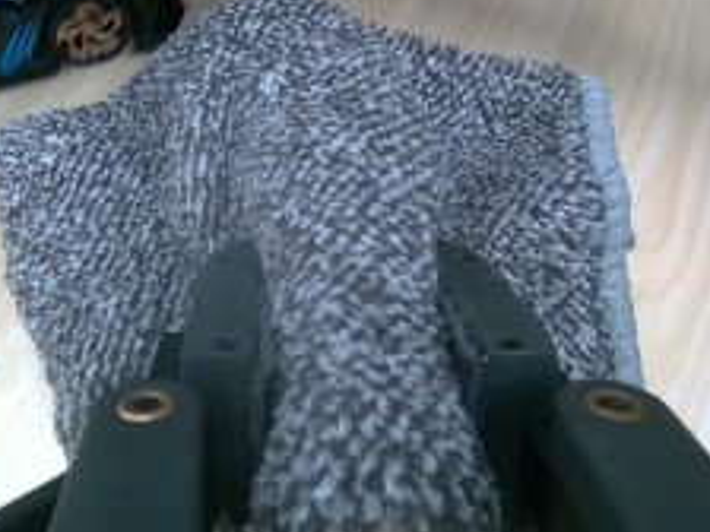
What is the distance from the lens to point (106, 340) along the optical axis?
0.09 metres

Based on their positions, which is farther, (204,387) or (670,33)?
(670,33)

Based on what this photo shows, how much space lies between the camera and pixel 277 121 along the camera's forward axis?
90mm

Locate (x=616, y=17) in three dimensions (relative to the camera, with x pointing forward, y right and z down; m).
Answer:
(0.220, 0.079, -0.077)

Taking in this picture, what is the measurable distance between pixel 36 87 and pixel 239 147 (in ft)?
0.35

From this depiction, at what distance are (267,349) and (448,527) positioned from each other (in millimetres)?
24

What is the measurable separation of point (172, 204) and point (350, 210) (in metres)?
0.03

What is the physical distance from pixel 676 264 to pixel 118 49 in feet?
0.50

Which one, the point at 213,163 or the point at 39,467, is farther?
the point at 39,467

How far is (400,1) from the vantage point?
8.25 inches

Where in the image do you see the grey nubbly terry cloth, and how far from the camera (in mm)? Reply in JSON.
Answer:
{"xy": [315, 207], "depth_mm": 79}

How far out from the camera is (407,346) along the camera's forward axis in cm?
6.9

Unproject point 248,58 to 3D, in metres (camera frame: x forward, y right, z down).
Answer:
(0.099, -0.016, -0.030)

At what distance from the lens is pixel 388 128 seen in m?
0.09

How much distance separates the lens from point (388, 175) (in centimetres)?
8.4

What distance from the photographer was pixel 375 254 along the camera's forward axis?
0.247ft

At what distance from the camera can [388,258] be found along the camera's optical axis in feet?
0.25

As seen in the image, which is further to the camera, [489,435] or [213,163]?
[213,163]
